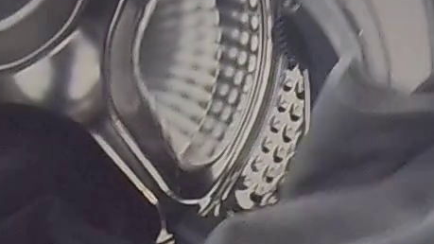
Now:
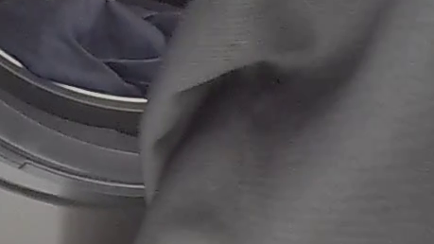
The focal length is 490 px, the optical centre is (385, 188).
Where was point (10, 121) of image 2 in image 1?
out of view
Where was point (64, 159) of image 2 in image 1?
out of view
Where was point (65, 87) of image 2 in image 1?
out of view
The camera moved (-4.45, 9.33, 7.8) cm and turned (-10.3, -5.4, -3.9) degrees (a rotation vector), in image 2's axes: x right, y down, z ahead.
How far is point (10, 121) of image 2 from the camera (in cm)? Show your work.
Same point in image 1: out of view, so can't triangulate
Estimated depth ≈ 18.1 cm
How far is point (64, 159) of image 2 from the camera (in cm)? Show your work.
Same point in image 1: out of view, so can't triangulate
Estimated depth ≈ 20.5 cm
